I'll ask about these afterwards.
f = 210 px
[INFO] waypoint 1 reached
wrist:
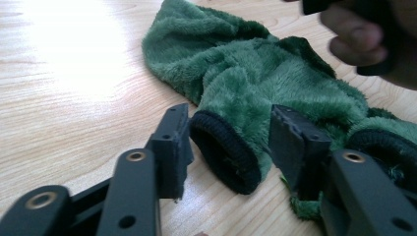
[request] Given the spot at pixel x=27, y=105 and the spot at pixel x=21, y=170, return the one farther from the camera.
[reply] spot at pixel x=27, y=105
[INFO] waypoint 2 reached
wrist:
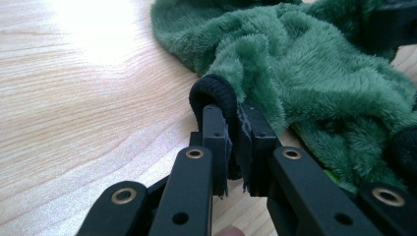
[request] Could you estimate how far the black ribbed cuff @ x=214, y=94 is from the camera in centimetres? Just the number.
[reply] 8.9
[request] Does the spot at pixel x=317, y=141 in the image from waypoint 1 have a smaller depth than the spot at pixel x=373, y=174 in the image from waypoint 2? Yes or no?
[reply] yes
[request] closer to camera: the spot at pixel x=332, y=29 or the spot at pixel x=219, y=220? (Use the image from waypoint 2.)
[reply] spot at pixel x=219, y=220
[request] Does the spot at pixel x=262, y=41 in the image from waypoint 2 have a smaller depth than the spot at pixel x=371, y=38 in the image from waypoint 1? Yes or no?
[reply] yes
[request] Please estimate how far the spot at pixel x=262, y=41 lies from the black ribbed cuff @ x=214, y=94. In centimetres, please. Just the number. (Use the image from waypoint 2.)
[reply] 4.0
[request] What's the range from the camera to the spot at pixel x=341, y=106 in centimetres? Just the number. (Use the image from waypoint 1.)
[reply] 13.0
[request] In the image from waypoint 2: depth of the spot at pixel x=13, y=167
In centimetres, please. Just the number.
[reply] 8.9
